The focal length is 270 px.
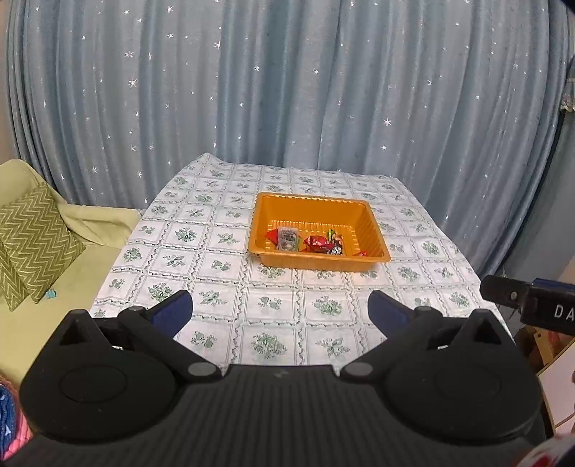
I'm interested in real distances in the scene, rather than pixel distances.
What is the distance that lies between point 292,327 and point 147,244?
36.6 centimetres

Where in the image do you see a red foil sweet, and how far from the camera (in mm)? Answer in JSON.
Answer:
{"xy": [318, 243], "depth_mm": 549}

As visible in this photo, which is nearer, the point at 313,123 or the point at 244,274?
the point at 244,274

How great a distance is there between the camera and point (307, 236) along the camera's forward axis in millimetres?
628

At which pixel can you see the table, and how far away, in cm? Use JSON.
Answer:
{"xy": [215, 298], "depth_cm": 45.4}

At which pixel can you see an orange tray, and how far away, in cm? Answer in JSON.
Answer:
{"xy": [308, 204], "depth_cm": 64.5}

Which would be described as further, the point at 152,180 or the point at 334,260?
the point at 152,180

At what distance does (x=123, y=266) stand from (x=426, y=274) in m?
0.66

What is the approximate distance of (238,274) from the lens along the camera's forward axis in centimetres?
51.0

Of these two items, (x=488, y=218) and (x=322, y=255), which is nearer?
(x=322, y=255)

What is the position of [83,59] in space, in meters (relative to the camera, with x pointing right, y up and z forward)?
(-0.807, 0.689, 0.710)

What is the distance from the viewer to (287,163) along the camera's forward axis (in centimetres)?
98.8

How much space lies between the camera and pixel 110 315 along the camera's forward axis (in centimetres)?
38.2

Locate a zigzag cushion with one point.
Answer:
(32,236)

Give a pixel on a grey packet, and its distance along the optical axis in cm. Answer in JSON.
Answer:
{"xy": [287, 238], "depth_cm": 55.0}

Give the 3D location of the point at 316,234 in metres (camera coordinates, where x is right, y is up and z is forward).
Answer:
(0.085, -0.017, 0.634)

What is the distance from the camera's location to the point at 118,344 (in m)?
0.08

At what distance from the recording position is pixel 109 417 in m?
0.04

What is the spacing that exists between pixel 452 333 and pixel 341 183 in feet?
2.80

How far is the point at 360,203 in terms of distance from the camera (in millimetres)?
639

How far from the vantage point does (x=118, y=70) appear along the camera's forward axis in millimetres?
744

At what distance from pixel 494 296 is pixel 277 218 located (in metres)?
0.55
